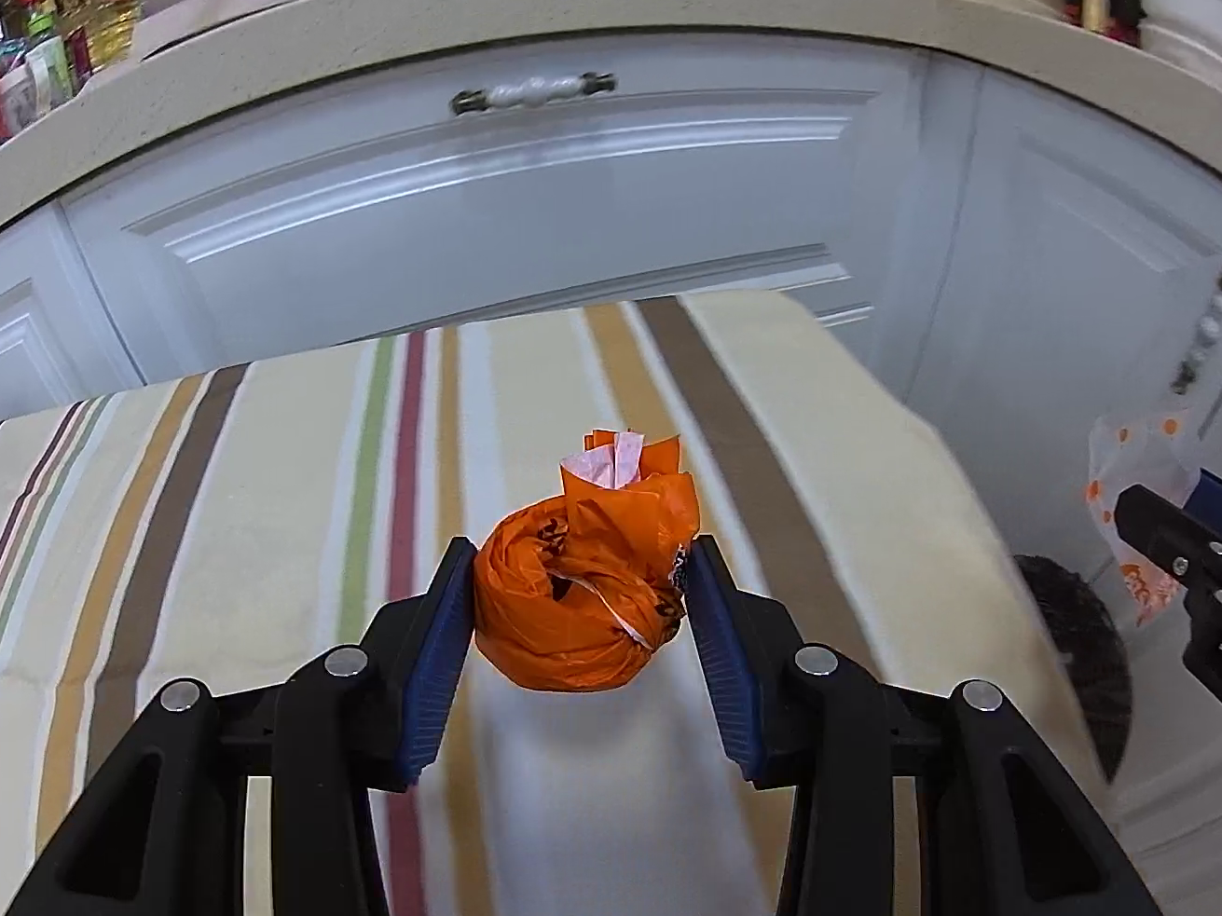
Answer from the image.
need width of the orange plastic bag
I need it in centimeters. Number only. 3.6
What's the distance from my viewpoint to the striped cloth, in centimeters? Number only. 13.1
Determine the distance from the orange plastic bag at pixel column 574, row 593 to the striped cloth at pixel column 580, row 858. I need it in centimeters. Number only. 10.4
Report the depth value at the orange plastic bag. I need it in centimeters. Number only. 9.7
